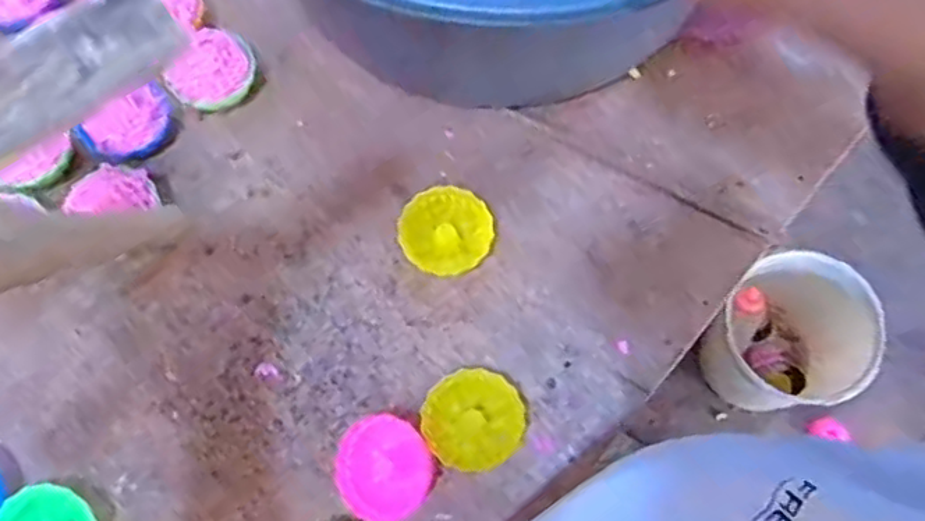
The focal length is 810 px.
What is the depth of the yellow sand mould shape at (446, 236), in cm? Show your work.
Endpoints: (396, 231), (496, 231)
Actual span ≈ 6.8 cm
Span in pixels = 496 - 396 = 100 px
Distance from the camera = focal length × actual span / span in pixels = 810 × 6.8 / 100 = 55.1 cm
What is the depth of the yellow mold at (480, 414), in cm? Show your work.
Endpoints: (420, 420), (527, 420)
Actual span ≈ 6.8 cm
Span in pixels = 527 - 420 = 107 px
Distance from the camera = focal length × actual span / span in pixels = 810 × 6.8 / 107 = 51.5 cm
